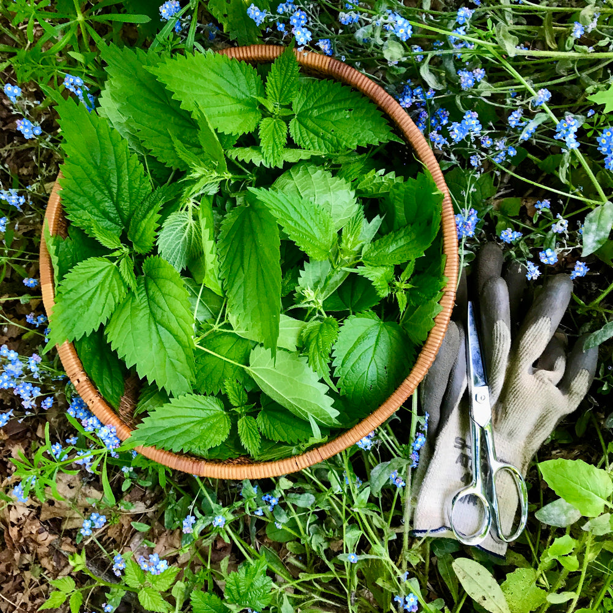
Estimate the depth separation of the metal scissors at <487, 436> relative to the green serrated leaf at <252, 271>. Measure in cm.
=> 10.3 centimetres behind.
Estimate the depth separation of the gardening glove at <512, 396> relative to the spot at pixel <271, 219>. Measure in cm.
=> 12.4 centimetres behind.
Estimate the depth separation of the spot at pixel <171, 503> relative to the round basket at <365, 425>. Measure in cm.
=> 10.0 centimetres behind.
